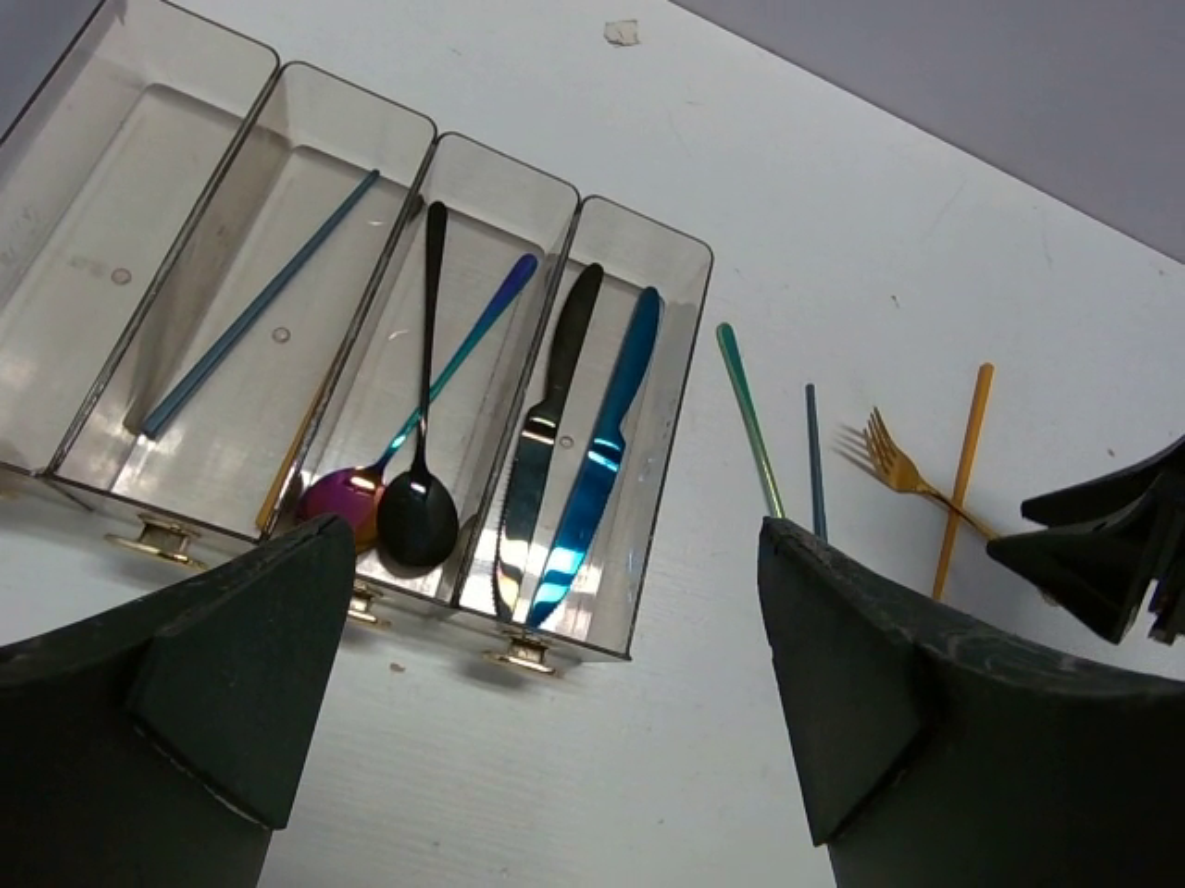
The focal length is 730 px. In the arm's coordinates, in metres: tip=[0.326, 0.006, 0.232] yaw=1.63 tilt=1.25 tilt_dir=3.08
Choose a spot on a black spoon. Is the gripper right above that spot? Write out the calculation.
Black spoon: pixel (417, 522)
Going straight down, the gripper lands at: (411, 634)
Gap right in the picture ≈ -0.004 m
Gap up in the picture ≈ 0.049 m
Picture right, in the arm's axes = (cos(yaw), sin(yaw)) = (cos(1.63), sin(1.63)) = (-0.059, 0.998)
Picture up, in the arm's axes = (-sin(yaw), cos(yaw)) = (-0.998, -0.059)
Move = gap right × picture right + gap up × picture up = -0.004 × (-0.059, 0.998) + 0.049 × (-0.998, -0.059) = (-0.049, -0.007) m
Goal = tip + move = (0.326, 0.006) + (-0.049, -0.007) = (0.277, -0.001) m
Distance to move = √((-0.049)² + (-0.007)²) = 0.049 m
Lined up (within 0.02 m)? 0.049 ≥ 0.02, so no
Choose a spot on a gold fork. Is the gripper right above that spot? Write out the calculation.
Gold fork: pixel (895, 467)
Going straight down, the gripper lands at: (411, 634)
Gap right in the picture ≈ 0.294 m
Gap up in the picture ≈ 0.116 m
Picture right, in the arm's axes = (cos(yaw), sin(yaw)) = (cos(1.63), sin(1.63)) = (-0.059, 0.998)
Picture up, in the arm's axes = (-sin(yaw), cos(yaw)) = (-0.998, -0.059)
Move = gap right × picture right + gap up × picture up = 0.294 × (-0.059, 0.998) + 0.116 × (-0.998, -0.059) = (-0.133, 0.287) m
Goal = tip + move = (0.326, 0.006) + (-0.133, 0.287) = (0.193, 0.293) m
Distance to move = √((-0.133)² + 0.287²) = 0.316 m
Lined up (within 0.02 m)? 0.316 ≥ 0.02, so no
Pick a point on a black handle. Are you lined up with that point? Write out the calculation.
Black handle: pixel (582, 296)
Going straight down, the gripper lands at: (411, 634)
Gap right in the picture ≈ 0.080 m
Gap up in the picture ≈ 0.195 m
Picture right, in the arm's axes = (cos(yaw), sin(yaw)) = (cos(1.63), sin(1.63)) = (-0.059, 0.998)
Picture up, in the arm's axes = (-sin(yaw), cos(yaw)) = (-0.998, -0.059)
Move = gap right × picture right + gap up × picture up = 0.080 × (-0.059, 0.998) + 0.195 × (-0.998, -0.059) = (-0.199, 0.068) m
Goal = tip + move = (0.326, 0.006) + (-0.199, 0.068) = (0.127, 0.074) m
Distance to move = √((-0.199)² + 0.068²) = 0.210 m
Lined up (within 0.02 m)? 0.210 ≥ 0.02, so no
